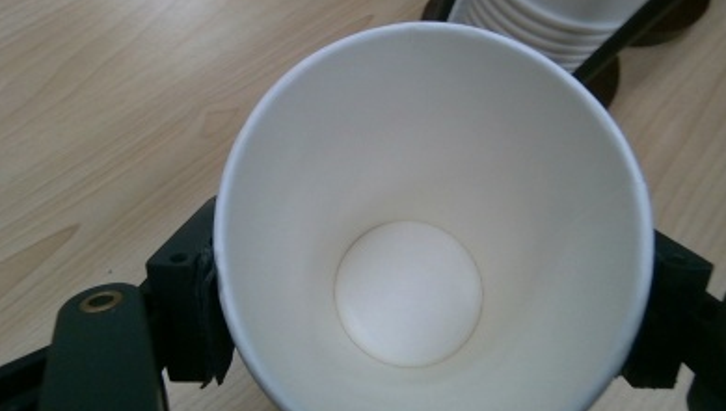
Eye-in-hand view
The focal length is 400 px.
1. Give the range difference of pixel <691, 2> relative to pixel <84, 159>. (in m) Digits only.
0.059
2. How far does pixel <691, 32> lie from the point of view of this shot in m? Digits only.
0.241
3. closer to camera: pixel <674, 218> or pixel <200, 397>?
pixel <200, 397>
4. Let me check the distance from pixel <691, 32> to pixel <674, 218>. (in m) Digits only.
0.129
